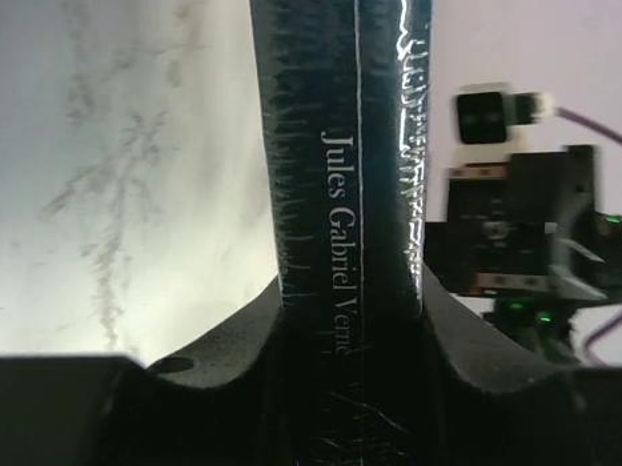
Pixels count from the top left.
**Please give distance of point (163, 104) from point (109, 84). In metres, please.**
0.038m.

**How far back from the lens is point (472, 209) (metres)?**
0.361m.

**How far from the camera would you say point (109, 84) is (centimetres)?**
22.2cm.

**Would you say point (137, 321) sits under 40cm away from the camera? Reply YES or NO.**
YES.

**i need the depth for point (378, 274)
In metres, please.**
0.093m.

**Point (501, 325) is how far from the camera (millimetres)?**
414mm.

